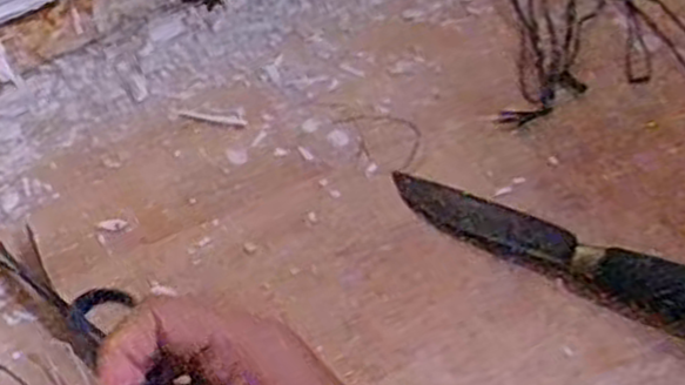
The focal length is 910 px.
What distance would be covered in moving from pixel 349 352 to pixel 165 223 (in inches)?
5.04

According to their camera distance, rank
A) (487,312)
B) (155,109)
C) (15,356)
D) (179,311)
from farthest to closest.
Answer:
1. (155,109)
2. (487,312)
3. (15,356)
4. (179,311)

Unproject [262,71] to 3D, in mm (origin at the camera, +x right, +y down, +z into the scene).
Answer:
(-54, -80, 600)

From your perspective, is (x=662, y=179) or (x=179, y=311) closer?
(x=179, y=311)

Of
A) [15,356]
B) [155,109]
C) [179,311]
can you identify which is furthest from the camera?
[155,109]

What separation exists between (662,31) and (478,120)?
0.151m

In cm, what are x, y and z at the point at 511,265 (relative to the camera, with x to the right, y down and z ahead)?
(9.1, 4.1, 52.4)

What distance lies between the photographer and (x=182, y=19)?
2.041 feet

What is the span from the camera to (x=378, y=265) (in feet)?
1.688

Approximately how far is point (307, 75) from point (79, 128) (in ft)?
0.504

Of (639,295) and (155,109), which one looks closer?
(639,295)

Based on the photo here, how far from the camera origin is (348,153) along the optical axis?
56.3 centimetres

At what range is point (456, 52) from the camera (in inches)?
24.72

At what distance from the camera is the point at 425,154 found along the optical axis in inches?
22.40

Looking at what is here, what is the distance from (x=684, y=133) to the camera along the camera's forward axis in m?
0.607

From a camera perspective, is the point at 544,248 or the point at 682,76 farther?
the point at 682,76

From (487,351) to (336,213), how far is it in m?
0.115

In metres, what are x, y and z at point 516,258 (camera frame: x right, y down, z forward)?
(0.094, 0.037, 0.525)

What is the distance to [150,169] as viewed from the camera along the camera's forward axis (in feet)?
1.756

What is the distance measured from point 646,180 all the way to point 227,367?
35.3 centimetres

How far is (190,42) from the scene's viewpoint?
0.609 metres

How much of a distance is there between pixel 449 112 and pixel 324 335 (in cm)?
18.6

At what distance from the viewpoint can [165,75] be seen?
58.8 centimetres
